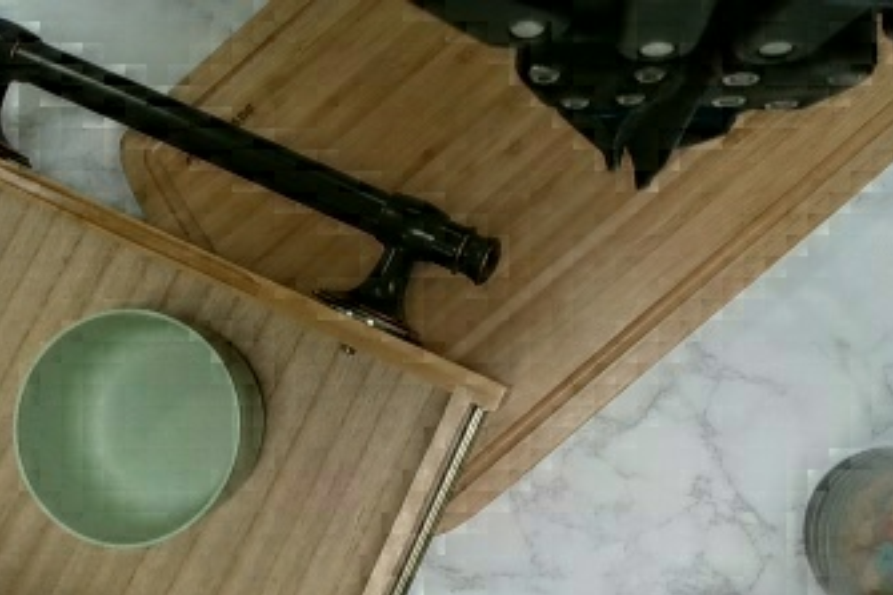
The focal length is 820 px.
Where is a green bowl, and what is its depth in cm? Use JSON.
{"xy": [131, 428], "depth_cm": 44.4}
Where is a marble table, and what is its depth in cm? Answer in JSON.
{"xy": [755, 441], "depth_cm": 45.4}
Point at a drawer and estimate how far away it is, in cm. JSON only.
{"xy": [331, 468], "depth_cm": 44.1}
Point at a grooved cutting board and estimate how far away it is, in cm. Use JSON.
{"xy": [585, 268], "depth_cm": 45.6}
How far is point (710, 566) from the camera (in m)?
0.452
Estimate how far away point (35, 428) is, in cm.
40.3
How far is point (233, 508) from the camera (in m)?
0.444
